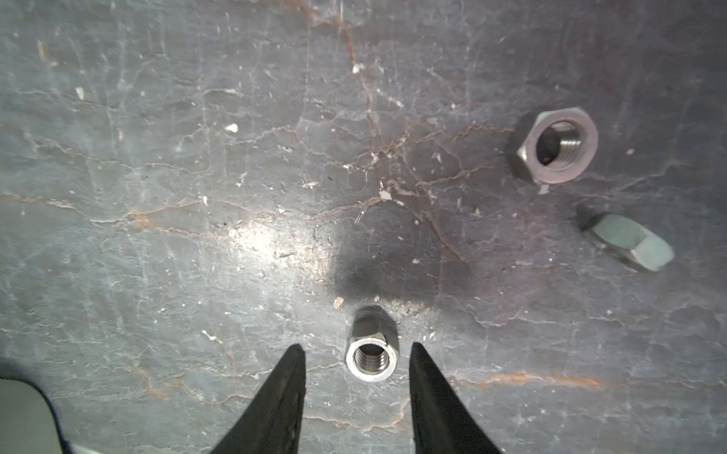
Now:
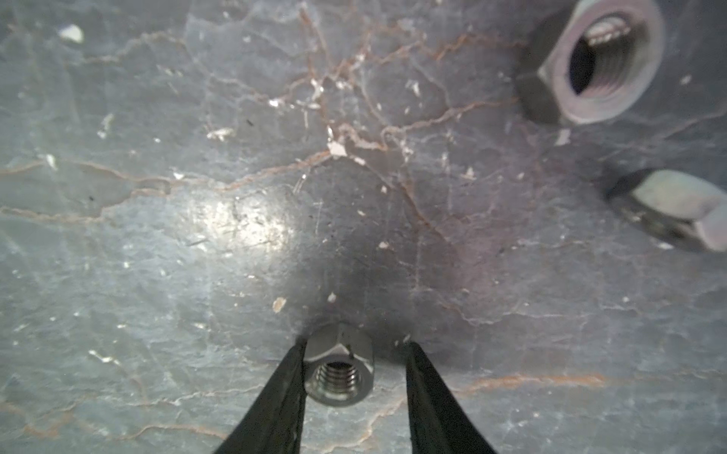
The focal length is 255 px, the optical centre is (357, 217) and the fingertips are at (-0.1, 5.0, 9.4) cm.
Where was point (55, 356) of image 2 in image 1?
[179, 333]
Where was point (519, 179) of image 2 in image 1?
[513, 217]
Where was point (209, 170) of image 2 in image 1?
[301, 207]
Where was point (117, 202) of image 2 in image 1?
[240, 226]
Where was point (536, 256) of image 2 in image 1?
[531, 273]
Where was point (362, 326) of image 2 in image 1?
[399, 322]
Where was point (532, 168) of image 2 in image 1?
[523, 210]
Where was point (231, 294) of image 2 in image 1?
[305, 293]
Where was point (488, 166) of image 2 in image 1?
[490, 207]
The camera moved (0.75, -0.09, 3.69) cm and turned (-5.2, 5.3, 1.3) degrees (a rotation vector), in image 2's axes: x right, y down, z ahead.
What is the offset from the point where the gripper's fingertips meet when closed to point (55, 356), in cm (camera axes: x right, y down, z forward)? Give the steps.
Same point in image 1: (179, 333)
Lens distortion: small
With the camera's turn undone = (179, 333) rotated by (5.2, -5.3, -1.3) degrees = (152, 318)
Shift in x = 152 - 55 = 97 px
Pixels from centre = 152 - 357 = -205 px
Depth = (focal length · move right - pixels from centre · move ahead) / shift = (255 · 0.75 - (-205) · 3.69) / 97 = (191.25 - (-756.45)) / 97 = 947.7 / 97 = 9.8 cm
Right of the camera ≈ -11.6 cm
Down from the camera ≈ 5.0 cm
From the fingertips = (right, down, depth) - fingertips = (-11.6, 5.0, 9.8) - (-0.1, 5.0, 9.4) = (-11.5, 0.0, 0.4) cm
Between the fingers? no
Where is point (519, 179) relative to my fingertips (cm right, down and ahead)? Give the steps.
Same point in image 1: (513, 217)
Lens distortion: small
With the camera's turn undone = (513, 217) rotated by (5.2, -5.3, -1.3) degrees = (483, 191)
Shift in x = 483 - 519 = -36 px
Pixels from centre = 483 - 357 = 126 px
Depth = (focal length · move right - pixels from centre · move ahead) / shift = (255 · 0.75 - 126 · 3.69) / (-36) = (191.25 - 464.94) / (-36) = -273.69 / (-36) = 7.6 cm
Right of the camera = (x - centre x) · depth / focal length = (519 - 357) · 7.6 / 255 = 4.8 cm
Down from the camera = (y - centre y) · depth / focal length = (179 - 217) · 7.6 / 255 = -1.1 cm
From the fingertips = (right, down, depth) - fingertips = (4.8, -1.1, 7.6) - (-0.1, 5.0, 9.4) = (4.9, -6.1, -1.8) cm
Between the fingers? no
